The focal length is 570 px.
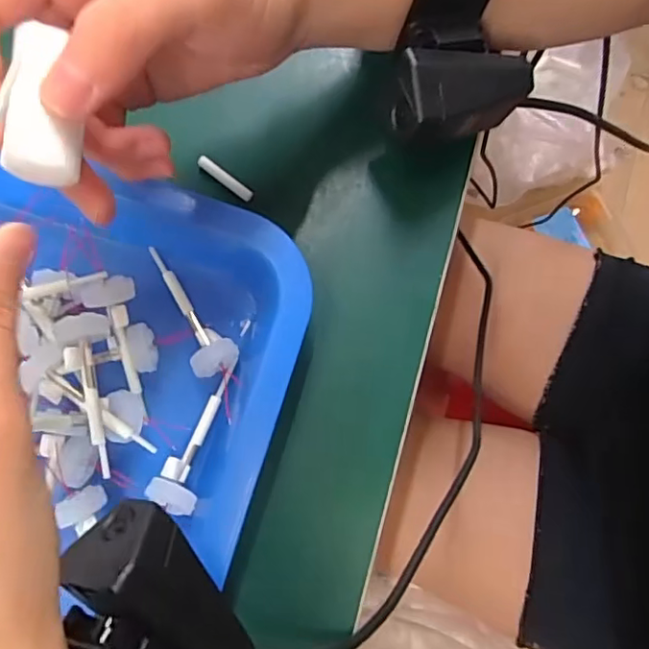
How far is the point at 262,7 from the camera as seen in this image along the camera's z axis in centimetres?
17.8

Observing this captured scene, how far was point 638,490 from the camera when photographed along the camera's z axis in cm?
38.8

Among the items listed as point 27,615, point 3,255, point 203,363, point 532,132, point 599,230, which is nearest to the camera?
point 27,615

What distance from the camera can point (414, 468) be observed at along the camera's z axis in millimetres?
474

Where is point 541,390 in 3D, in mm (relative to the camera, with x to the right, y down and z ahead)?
(179, 54, 468)

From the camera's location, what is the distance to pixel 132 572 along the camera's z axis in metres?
0.157

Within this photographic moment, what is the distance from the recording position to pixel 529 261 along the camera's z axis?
1.497 ft

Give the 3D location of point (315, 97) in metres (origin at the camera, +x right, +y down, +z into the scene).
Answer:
(-0.005, -0.117, 0.293)

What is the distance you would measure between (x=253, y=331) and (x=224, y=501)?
7.5 cm

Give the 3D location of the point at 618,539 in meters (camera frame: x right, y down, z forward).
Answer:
(0.208, 0.152, 0.401)

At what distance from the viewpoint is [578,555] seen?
41.0cm

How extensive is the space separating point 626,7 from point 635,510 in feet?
1.024

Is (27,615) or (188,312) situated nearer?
(27,615)

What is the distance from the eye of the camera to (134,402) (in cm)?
24.1

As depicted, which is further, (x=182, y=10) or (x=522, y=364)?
(x=522, y=364)

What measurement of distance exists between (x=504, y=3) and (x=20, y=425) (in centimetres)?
25.0

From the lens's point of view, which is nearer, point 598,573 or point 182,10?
point 182,10

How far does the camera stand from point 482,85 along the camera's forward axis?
23.9cm

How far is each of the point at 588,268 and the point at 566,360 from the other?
0.076 metres

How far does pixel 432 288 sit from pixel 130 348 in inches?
5.49

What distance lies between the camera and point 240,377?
0.854 feet

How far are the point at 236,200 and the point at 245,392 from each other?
9.2cm

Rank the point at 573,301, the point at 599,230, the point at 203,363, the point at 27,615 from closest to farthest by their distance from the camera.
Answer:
the point at 27,615 → the point at 203,363 → the point at 573,301 → the point at 599,230
